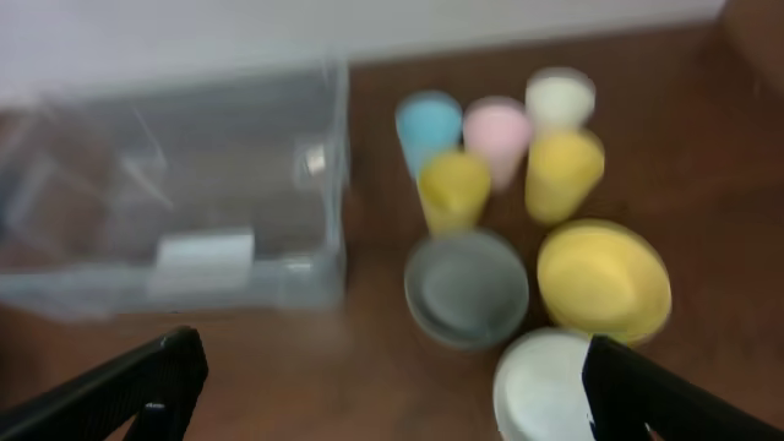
The camera sees the blue cup seen at [429, 115] at a depth of 48.2 cm.
Between the yellow cup seen at [453, 183] and the container seen at [173, 184], the one lying at greater depth is the container.
The real width of the yellow cup seen at [453, 183] is roughly 7.5 cm.
